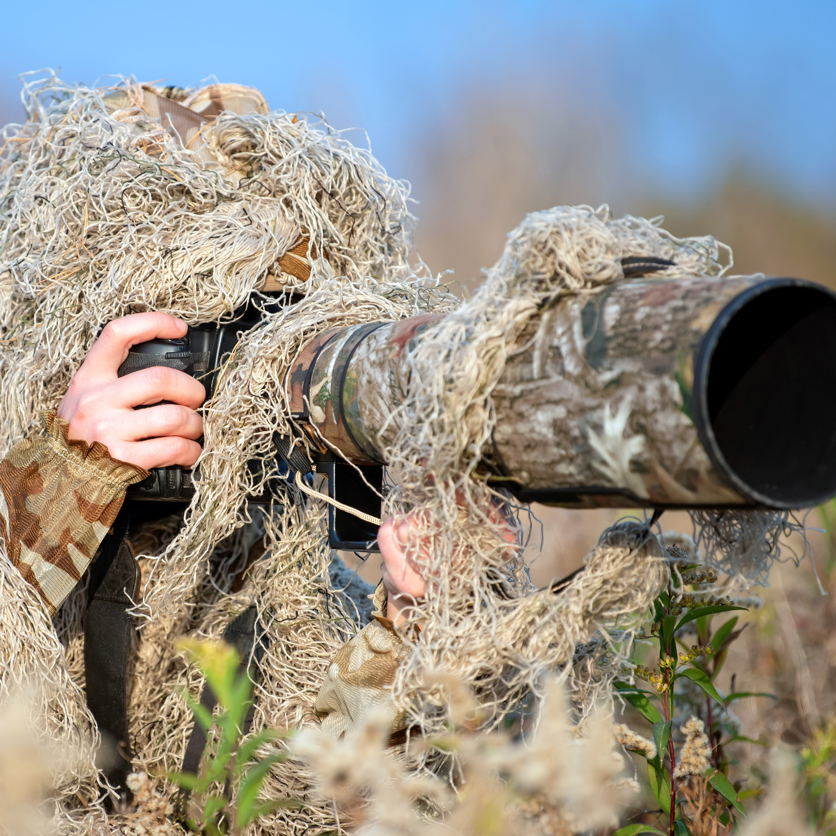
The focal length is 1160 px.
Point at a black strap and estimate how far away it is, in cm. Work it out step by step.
Pixel: (112, 649)
Opposite edges: (112, 783), (121, 515)
Span in the image = √((121 - 112)² + (783 - 515)²) = 268 px
Actual span ≈ 18.0 cm
Distance from the camera = focal length · actual span / span in the image = 1160 · 18.0 / 268 = 77.9 cm
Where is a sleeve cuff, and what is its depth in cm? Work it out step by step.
Pixel: (93, 455)
Opposite edges: (45, 424), (136, 482)
Span in the image = √((136 - 45)² + (482 - 424)²) = 108 px
Actual span ≈ 6.7 cm
Distance from the camera = focal length · actual span / span in the image = 1160 · 6.7 / 108 = 72.0 cm
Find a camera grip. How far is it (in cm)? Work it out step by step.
Pixel: (174, 473)
Opposite edges: (156, 339), (165, 501)
Span in the image = √((165 - 156)² + (501 - 339)²) = 162 px
Actual span ≈ 10.3 cm
Distance from the camera = focal length · actual span / span in the image = 1160 · 10.3 / 162 = 73.8 cm
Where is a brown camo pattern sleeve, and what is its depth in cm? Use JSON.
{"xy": [33, 539], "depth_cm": 72.6}
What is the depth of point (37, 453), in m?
0.732
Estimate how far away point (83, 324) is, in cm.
73.9
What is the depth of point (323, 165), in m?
0.767
